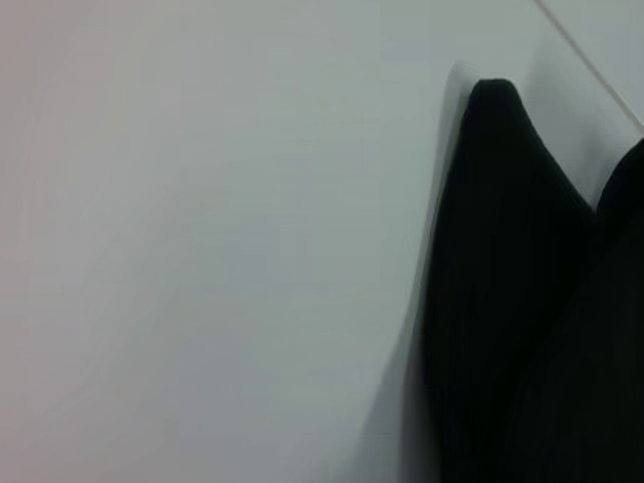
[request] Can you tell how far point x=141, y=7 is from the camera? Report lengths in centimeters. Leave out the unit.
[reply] 19
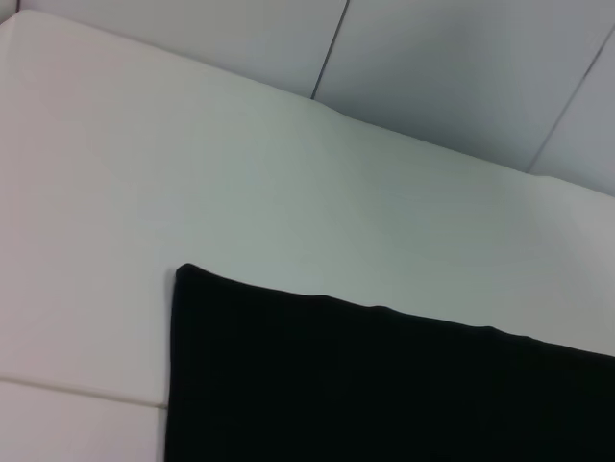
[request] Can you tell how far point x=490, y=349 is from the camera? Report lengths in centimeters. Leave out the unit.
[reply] 44
